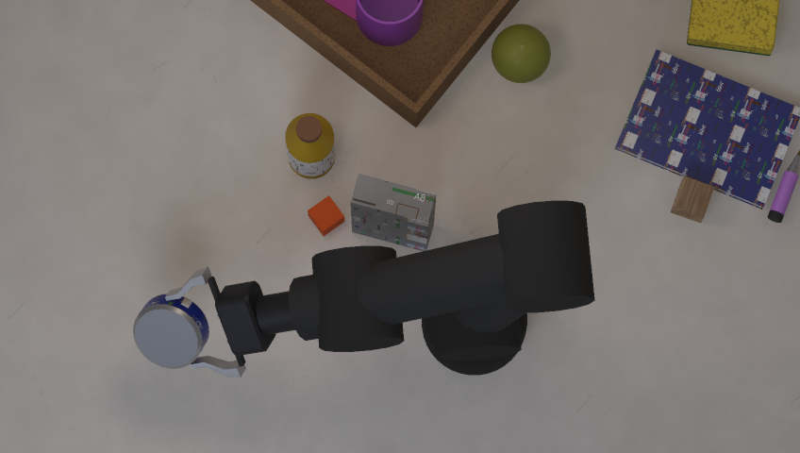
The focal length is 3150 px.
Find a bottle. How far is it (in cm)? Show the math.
Location: (310, 145)
Edges: (287, 148), (334, 143)
Size in pixels = sqrt((334 - 287)^2 + (148 - 143)^2) = 47 px
Real size: about 5.6 cm
Distance from the camera = focal length * real size / size in pixels = 3150 * 5.6 / 47 = 375.3 cm
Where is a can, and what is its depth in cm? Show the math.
Location: (171, 331)
Edges: (140, 310), (200, 350)
Size in pixels = sqrt((200 - 140)^2 + (350 - 310)^2) = 72 px
Real size: about 8.3 cm
Distance from the camera = focal length * real size / size in pixels = 3150 * 8.3 / 72 = 363.1 cm
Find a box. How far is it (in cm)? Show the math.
Location: (392, 212)
Edges: (351, 201), (433, 224)
Size in pixels = sqrt((433 - 351)^2 + (224 - 201)^2) = 85 px
Real size: about 10.1 cm
Distance from the camera = focal length * real size / size in pixels = 3150 * 10.1 / 85 = 374.3 cm
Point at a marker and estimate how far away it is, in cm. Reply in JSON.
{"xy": [785, 191], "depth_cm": 384.5}
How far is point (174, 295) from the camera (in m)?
3.656
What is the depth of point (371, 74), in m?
3.813
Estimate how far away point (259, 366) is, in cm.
381.7
